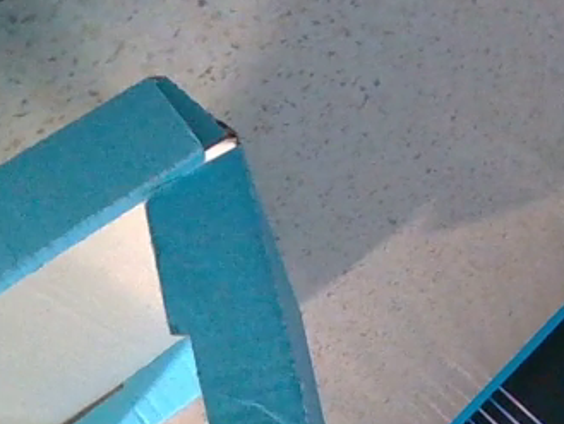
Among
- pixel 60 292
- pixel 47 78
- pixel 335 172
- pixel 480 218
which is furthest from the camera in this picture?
pixel 480 218

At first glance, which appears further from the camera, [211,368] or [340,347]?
[340,347]

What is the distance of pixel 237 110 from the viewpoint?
0.983 feet

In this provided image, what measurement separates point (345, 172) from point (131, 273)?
12.4 cm

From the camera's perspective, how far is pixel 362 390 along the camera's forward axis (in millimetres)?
534

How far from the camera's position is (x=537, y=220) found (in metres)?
0.554

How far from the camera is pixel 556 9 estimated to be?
39.7 cm

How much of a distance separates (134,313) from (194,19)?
0.467 ft

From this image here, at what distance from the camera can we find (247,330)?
0.479 ft

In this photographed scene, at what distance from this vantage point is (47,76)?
0.802ft

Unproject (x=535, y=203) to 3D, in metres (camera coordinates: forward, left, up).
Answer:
(0.534, -0.210, 0.008)

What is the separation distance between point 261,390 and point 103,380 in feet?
0.734

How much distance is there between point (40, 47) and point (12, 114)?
2.5 cm

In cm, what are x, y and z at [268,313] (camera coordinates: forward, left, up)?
(14.7, 0.3, -2.2)

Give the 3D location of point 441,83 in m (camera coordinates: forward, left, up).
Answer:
(0.371, -0.089, 0.071)

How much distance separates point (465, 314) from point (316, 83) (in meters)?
0.331

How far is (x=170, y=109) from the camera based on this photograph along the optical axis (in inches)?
6.48

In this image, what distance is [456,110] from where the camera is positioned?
39.4 centimetres

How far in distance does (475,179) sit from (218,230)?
335mm

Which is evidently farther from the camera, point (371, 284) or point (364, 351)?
point (364, 351)

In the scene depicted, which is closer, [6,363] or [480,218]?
[6,363]

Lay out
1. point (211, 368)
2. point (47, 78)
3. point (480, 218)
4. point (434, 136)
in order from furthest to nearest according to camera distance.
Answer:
point (480, 218), point (434, 136), point (47, 78), point (211, 368)

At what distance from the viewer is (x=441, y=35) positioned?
13.71 inches
